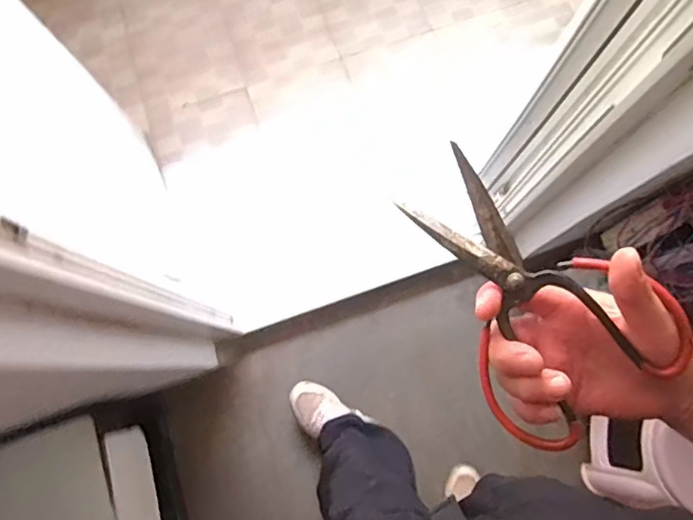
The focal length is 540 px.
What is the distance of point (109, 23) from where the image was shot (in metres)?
1.582

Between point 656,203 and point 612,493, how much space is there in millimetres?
673

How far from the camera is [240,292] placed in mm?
1410

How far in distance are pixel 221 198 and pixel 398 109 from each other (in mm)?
588

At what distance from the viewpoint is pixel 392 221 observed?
1.469m

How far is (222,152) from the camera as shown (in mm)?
1541

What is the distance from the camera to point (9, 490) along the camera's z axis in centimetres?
102.5

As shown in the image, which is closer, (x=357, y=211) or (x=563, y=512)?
(x=563, y=512)

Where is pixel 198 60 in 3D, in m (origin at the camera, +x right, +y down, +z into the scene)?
(-0.456, -0.622, 1.616)

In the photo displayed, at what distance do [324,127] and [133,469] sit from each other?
3.189ft

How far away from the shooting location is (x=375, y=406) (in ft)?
4.615

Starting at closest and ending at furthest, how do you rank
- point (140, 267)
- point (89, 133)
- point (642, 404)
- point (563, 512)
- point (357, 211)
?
point (642, 404) < point (563, 512) < point (89, 133) < point (140, 267) < point (357, 211)

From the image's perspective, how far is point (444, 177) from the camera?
1.464 metres

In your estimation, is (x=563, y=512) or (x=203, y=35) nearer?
(x=563, y=512)

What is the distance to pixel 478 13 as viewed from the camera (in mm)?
1607

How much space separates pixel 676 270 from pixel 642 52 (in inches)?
22.23

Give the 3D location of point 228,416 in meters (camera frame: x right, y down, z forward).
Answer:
(-0.279, 0.361, 1.355)

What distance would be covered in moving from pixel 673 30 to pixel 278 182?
1.146m

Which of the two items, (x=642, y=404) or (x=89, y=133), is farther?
(x=89, y=133)

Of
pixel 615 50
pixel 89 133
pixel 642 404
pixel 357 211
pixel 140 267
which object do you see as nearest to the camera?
pixel 642 404

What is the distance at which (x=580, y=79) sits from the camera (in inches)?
29.07

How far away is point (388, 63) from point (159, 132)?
27.87 inches

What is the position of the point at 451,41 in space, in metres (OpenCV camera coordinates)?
(0.328, -0.690, 1.618)
